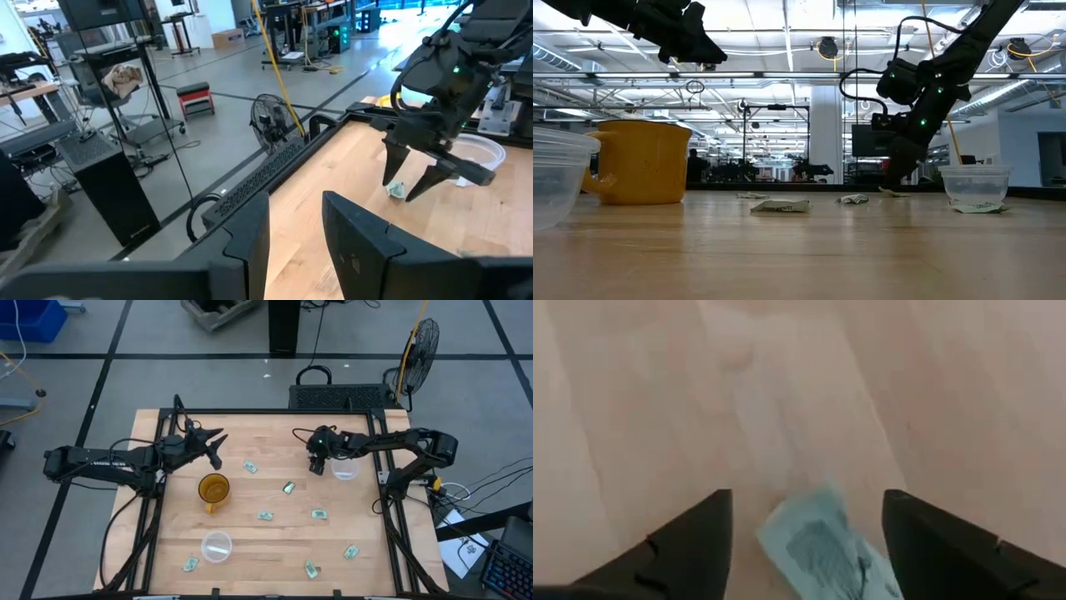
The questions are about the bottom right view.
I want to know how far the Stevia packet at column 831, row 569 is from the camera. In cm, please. 12.7 centimeters.
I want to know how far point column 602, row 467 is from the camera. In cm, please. 12.0 centimeters.
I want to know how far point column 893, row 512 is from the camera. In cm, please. 10.1 centimeters.
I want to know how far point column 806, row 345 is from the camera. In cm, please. 14.1 centimeters.
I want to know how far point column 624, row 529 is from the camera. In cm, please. 11.9 centimeters.
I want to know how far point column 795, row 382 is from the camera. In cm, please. 13.8 centimeters.
